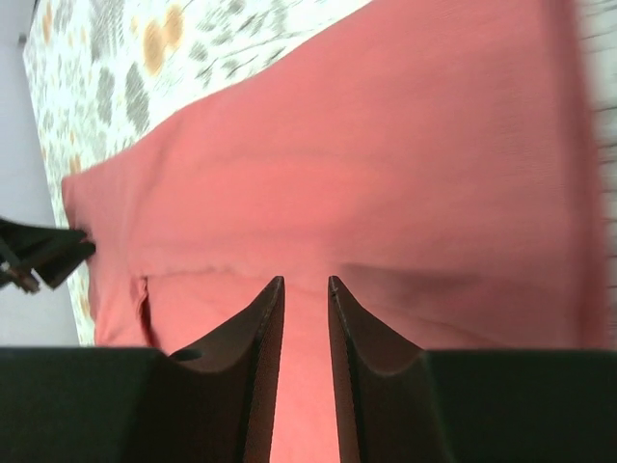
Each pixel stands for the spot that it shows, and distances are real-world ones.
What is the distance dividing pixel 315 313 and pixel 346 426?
0.407 feet

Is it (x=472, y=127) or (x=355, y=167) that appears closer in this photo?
(x=472, y=127)

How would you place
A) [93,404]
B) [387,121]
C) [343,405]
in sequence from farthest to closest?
[387,121], [343,405], [93,404]

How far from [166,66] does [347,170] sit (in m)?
0.196

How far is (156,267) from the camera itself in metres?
0.347

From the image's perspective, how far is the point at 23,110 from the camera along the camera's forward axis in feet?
2.471

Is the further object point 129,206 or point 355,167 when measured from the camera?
point 129,206

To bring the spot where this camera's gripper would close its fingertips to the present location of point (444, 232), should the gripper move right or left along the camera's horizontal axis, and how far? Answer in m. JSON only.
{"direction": "right", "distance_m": 0.051}

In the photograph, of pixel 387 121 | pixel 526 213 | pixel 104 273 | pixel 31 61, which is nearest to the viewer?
pixel 526 213

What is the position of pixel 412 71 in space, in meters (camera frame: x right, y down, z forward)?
(0.038, -0.061, 0.140)

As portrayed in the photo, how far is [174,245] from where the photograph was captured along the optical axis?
0.310 m

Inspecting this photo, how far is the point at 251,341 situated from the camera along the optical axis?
8.3 centimetres

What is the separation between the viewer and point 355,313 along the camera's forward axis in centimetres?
10.3

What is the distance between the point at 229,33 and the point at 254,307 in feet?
0.588

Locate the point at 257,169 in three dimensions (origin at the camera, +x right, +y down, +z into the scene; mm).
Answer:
(-29, -37, 214)

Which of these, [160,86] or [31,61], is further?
[31,61]

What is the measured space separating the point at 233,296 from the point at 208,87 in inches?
5.57

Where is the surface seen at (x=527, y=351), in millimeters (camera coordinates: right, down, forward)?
(20, 11, 34)

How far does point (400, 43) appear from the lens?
0.462 feet

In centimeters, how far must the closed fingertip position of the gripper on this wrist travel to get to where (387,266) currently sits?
3.7

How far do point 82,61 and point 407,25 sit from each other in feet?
1.461

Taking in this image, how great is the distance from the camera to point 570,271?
11.2 centimetres

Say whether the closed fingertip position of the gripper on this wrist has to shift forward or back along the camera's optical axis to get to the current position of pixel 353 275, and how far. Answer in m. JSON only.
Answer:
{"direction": "forward", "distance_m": 0.028}

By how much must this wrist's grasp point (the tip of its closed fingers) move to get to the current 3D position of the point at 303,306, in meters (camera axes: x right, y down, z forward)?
(-0.002, 0.019, 0.058)

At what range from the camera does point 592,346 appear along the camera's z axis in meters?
0.110

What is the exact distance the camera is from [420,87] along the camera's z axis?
139 mm

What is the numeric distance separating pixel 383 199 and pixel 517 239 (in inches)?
2.17
